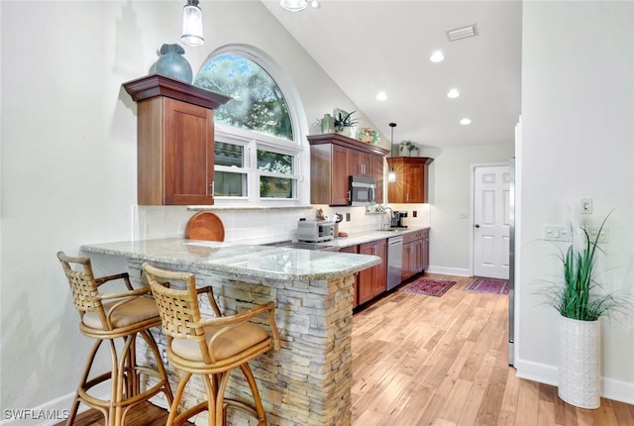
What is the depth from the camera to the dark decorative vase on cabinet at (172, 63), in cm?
250.8
